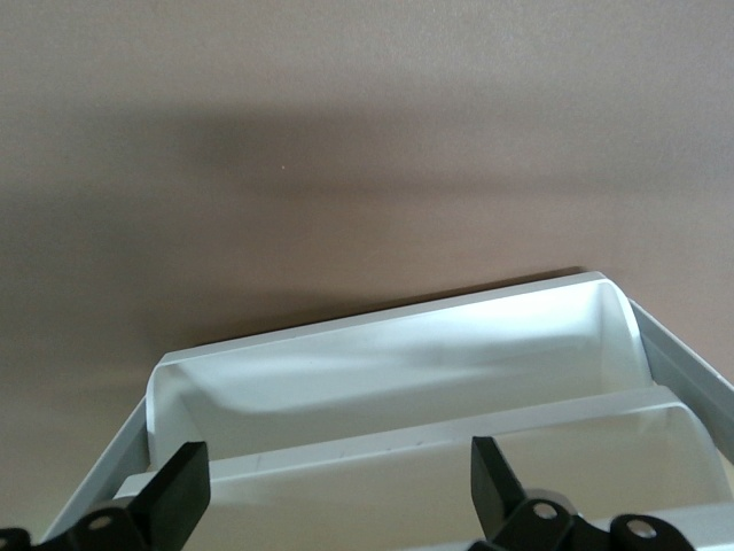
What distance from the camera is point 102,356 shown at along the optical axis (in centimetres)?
27.3

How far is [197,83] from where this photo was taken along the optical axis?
0.21m

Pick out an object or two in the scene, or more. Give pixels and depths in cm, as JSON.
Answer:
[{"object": "white scooped drawer fronts", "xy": [391, 366], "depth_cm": 25.3}]

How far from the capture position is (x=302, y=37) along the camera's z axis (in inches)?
7.85

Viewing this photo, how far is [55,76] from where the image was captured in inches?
8.06

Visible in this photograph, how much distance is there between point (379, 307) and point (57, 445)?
0.25 m

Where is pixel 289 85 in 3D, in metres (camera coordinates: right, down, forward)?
(-0.038, -0.092, 0.208)

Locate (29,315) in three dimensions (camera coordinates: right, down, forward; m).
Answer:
(-0.201, 0.020, 0.260)

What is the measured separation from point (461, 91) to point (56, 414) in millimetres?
320

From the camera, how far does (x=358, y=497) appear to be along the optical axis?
19.1 cm

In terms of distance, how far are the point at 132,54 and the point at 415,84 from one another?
0.429 feet

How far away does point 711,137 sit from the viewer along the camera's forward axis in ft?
0.72

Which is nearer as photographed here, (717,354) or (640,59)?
(640,59)

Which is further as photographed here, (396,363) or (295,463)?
(396,363)

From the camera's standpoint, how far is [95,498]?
0.20 meters

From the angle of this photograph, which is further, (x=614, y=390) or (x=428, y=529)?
(x=614, y=390)

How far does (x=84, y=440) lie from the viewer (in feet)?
0.99

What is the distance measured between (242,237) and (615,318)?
0.651 feet
